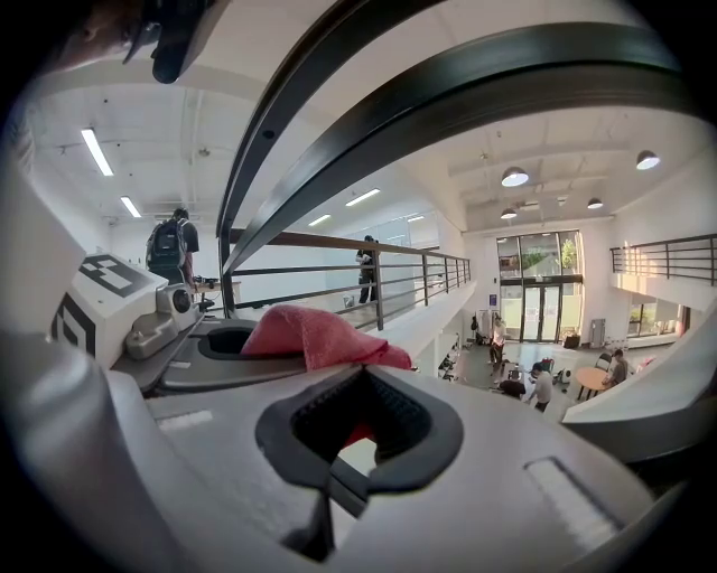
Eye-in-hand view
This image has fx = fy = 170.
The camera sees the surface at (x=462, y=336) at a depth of 20.9 ft.
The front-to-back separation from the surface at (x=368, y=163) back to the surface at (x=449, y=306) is 9.1 ft.
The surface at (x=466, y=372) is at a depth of 14.2 ft.
